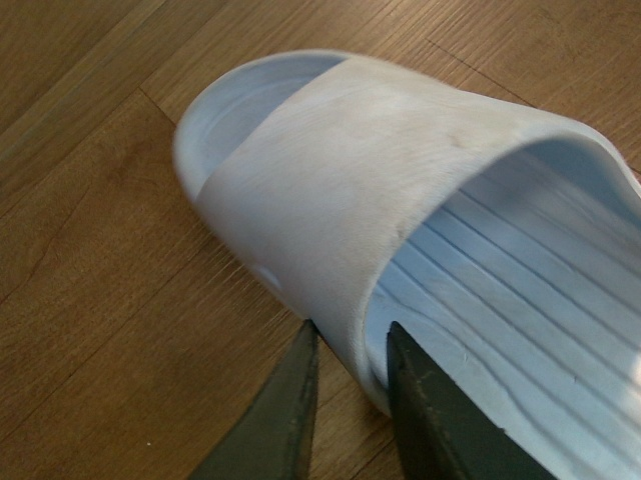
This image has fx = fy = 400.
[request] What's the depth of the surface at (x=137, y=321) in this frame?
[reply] From where the picture was taken, the surface at (x=137, y=321) is about 172 mm away.
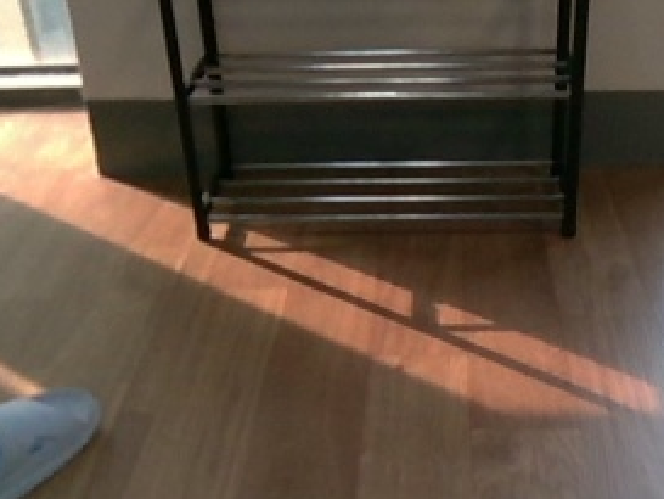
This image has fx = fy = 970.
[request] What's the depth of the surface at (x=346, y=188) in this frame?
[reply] From where the picture was taken, the surface at (x=346, y=188) is about 1412 mm away.
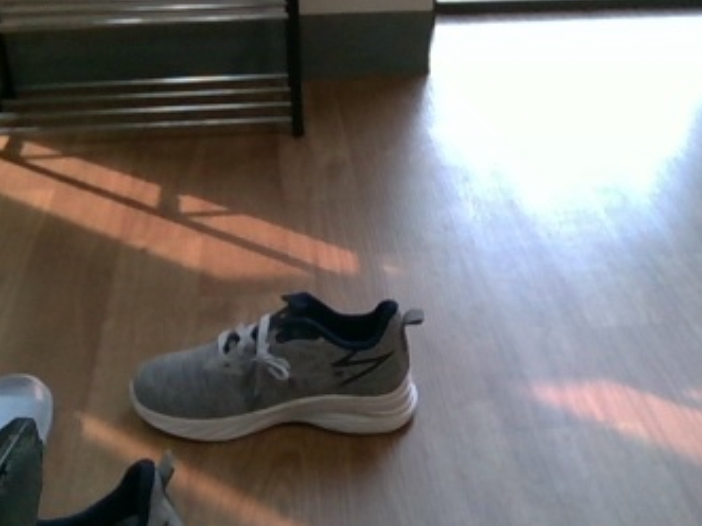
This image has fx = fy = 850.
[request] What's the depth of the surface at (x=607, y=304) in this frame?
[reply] From where the picture was taken, the surface at (x=607, y=304) is about 962 mm away.
